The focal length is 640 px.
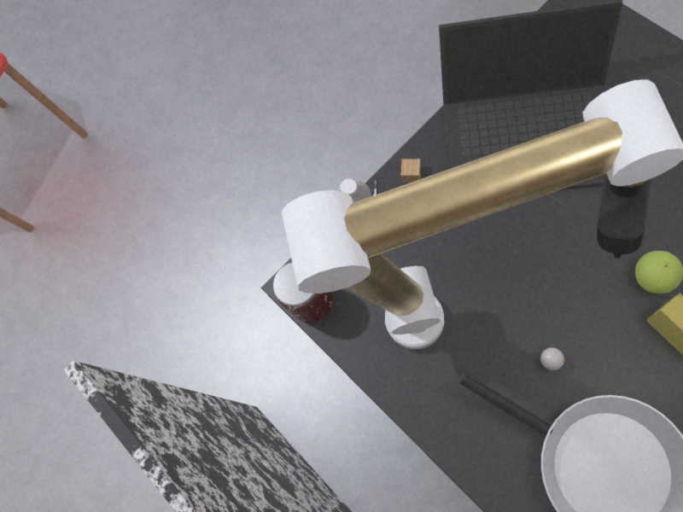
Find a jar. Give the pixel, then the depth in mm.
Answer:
(300, 300), 1122 mm

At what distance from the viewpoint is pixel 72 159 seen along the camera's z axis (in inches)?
88.65

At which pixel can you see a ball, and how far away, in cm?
(552,358), 111.2 cm

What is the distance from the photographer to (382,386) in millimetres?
1187

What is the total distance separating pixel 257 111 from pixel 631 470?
160.1 centimetres

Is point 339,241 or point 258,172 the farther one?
point 258,172

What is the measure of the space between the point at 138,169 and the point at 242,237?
0.47 m

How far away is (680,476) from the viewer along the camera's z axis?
1.04m

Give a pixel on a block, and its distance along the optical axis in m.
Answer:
(411, 170), 1.268 m

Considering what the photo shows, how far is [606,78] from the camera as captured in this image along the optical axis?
50.95 inches

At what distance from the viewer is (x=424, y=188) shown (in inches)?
27.61

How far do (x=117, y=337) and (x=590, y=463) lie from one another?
147.2 cm

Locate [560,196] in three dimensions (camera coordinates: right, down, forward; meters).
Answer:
(0.426, -0.115, 1.237)

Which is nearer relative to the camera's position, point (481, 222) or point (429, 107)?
point (481, 222)

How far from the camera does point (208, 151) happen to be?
2165mm

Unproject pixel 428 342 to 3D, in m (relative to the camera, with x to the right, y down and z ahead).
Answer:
(0.159, 0.159, 1.165)

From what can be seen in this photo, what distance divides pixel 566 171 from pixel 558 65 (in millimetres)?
622

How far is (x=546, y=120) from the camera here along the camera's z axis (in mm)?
1275

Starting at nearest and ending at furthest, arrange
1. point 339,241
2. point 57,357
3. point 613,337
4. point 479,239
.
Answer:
1. point 339,241
2. point 613,337
3. point 479,239
4. point 57,357

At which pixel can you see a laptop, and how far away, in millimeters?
[522, 76], 1259 millimeters

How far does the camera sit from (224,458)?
1.20m
